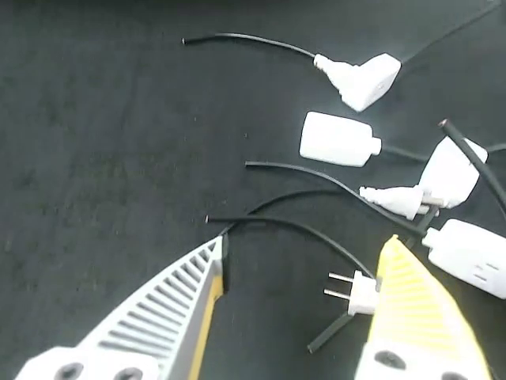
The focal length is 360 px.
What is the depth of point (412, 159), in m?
0.275
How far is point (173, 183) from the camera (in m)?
0.246
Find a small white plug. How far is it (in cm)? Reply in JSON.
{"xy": [362, 83], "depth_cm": 27.7}
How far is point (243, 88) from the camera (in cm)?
29.7
